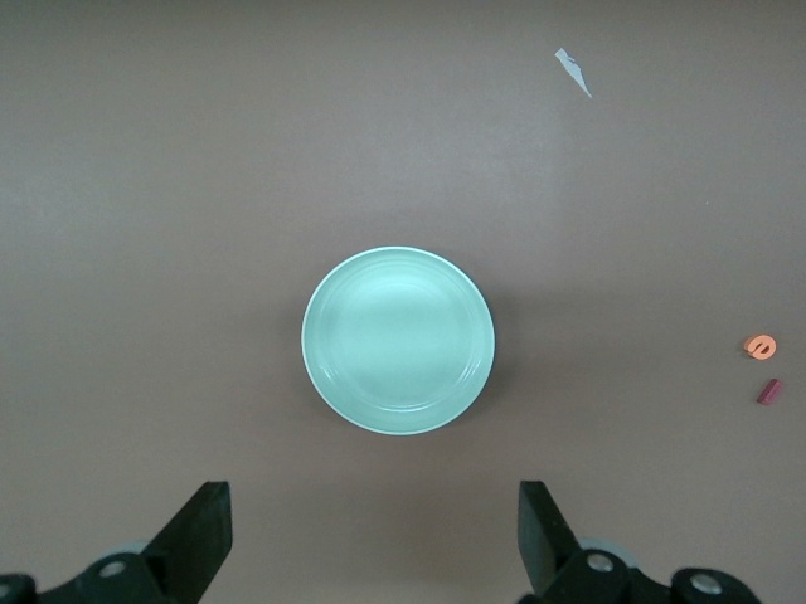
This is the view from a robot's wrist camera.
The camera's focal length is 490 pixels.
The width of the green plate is twenty centimetres.
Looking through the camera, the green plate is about fifty-two centimetres away.
